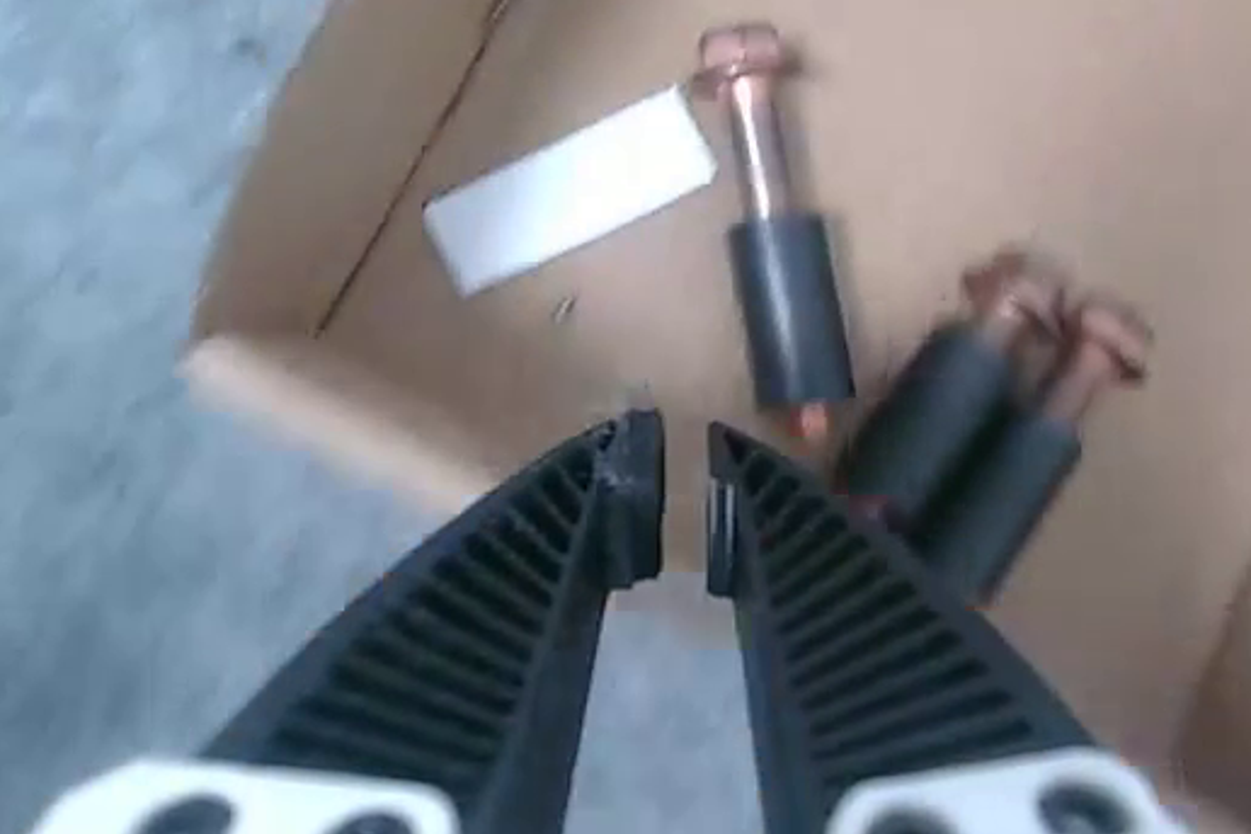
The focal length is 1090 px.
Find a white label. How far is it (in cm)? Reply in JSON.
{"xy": [575, 190], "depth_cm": 19.9}
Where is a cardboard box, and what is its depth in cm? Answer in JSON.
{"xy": [1121, 20], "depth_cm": 22.8}
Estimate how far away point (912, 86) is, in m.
0.22
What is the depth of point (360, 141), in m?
0.16
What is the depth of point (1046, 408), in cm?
20.4
